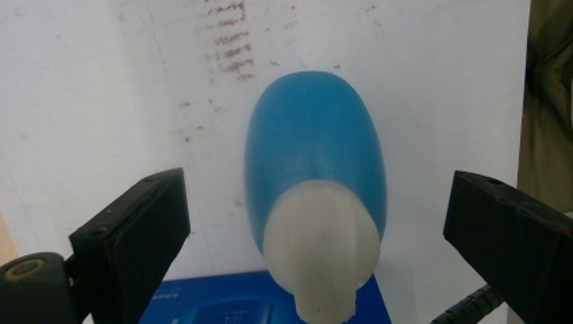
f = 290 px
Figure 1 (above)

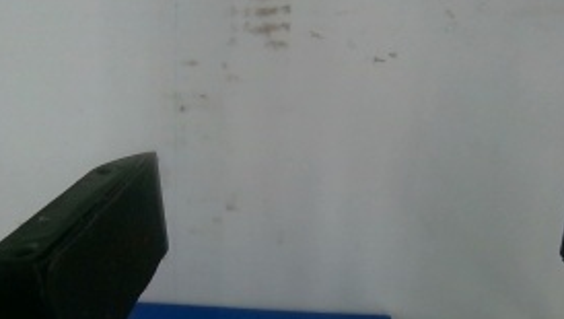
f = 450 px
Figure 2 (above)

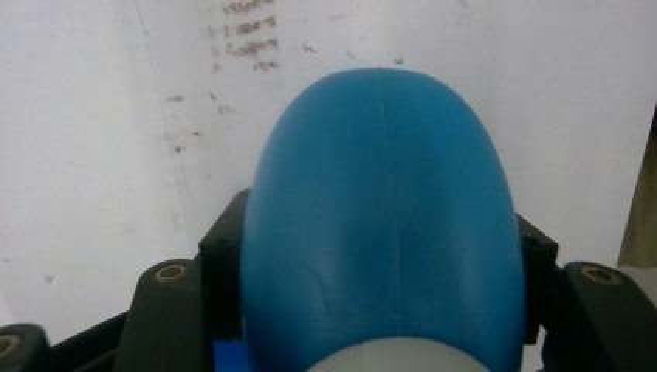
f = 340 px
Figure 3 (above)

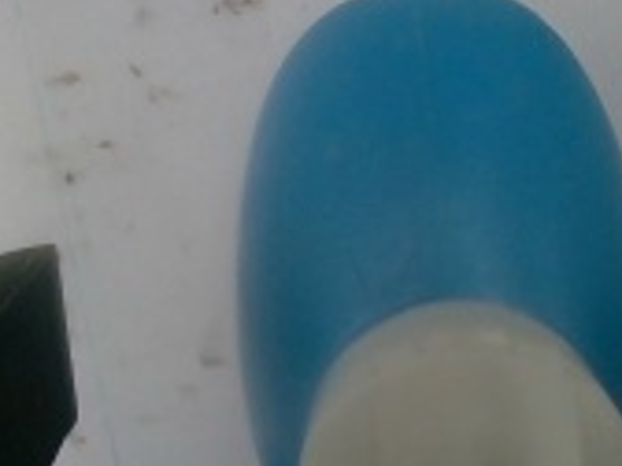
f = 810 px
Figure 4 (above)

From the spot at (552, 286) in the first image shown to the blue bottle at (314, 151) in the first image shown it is 64 mm.
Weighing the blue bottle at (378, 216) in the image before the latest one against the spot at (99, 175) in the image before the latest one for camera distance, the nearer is the blue bottle at (378, 216) in the image before the latest one.
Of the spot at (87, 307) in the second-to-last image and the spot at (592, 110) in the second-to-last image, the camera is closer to the spot at (592, 110) in the second-to-last image.
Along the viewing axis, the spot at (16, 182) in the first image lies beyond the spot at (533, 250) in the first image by 222 mm.
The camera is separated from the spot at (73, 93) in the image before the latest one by 203 mm.
